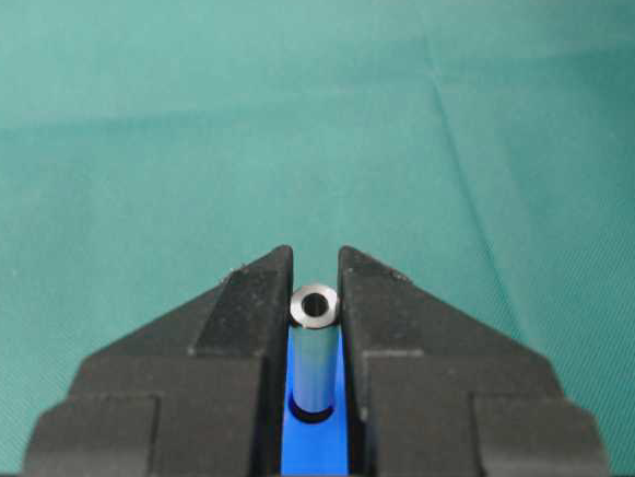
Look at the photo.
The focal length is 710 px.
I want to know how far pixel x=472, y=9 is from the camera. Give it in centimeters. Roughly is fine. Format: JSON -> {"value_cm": 36}
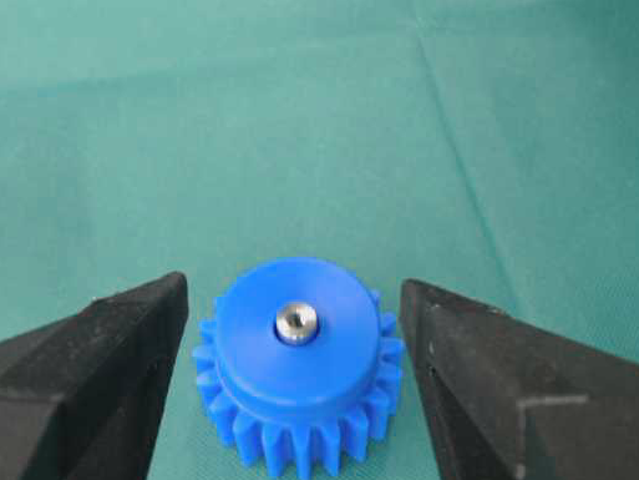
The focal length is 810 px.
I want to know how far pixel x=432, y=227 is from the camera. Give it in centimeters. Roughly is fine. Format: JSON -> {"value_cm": 31}
